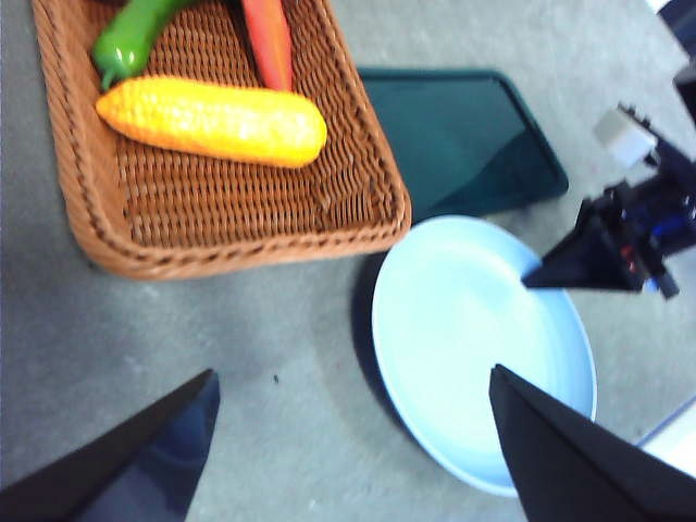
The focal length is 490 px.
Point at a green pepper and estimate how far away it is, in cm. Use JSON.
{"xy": [136, 37], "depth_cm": 31.8}
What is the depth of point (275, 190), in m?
0.353
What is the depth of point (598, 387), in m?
0.428
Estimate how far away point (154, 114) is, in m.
0.288
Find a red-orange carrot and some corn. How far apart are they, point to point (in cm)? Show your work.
Red-orange carrot: at (269, 37), depth ≈ 36.8 cm
Corn: at (212, 121), depth ≈ 29.9 cm
Offset in the image plane ≈ 8.5 cm
Depth offset = 36.8 - 29.9 = 6.9 cm
Total distance = √(offset in the image plane² + depth offset²) = √(8.5² + 6.9²) = 10.9 cm
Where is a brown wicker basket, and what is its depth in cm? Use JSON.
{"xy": [219, 228], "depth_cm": 31.7}
